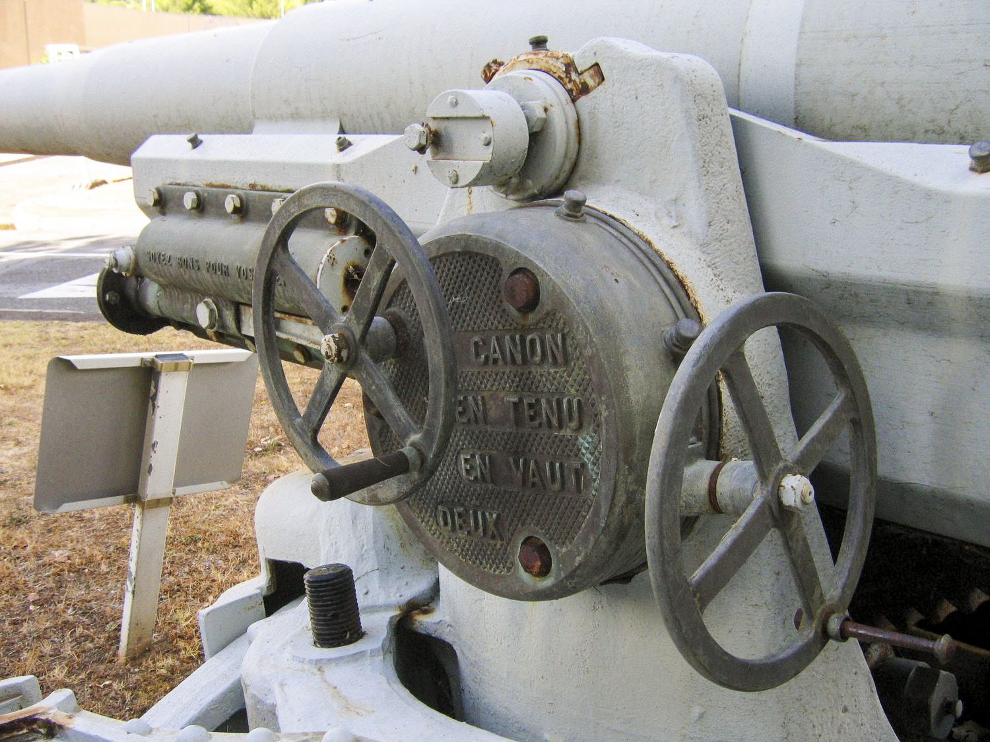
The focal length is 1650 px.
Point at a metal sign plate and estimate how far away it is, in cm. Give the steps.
Pixel: (120, 421)
Opposite edges: (39, 450), (253, 399)
Span in pixels = sqrt((253 - 39)**2 + (450 - 399)**2) = 220 px
True span ~ 41.0 cm
Depth = focal length * true span / span in pixels = 1650 * 41.0 / 220 = 307.5 cm
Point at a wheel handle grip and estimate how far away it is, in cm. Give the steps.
Pixel: (358, 475)
Opposite edges: (310, 490), (408, 459)
Span in pixels = sqrt((408 - 310)**2 + (490 - 459)**2) = 103 px
True span ~ 10.0 cm
Depth = focal length * true span / span in pixels = 1650 * 10.0 / 103 = 160.2 cm
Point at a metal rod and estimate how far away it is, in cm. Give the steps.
Pixel: (899, 640)
Opposite edges: (839, 627), (954, 651)
Span in pixels = sqrt((954 - 839)**2 + (651 - 627)**2) = 117 px
True span ~ 11.1 cm
Depth = focal length * true span / span in pixels = 1650 * 11.1 / 117 = 156.5 cm
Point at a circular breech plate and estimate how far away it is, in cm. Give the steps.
Pixel: (511, 431)
Opposite edges: (478, 237), (540, 597)
Span in pixels = sqrt((540 - 478)**2 + (597 - 237)**2) = 365 px
True span ~ 37.1 cm
Depth = focal length * true span / span in pixels = 1650 * 37.1 / 365 = 167.7 cm
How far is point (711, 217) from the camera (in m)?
1.693
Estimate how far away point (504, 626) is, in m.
1.933
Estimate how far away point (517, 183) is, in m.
1.820
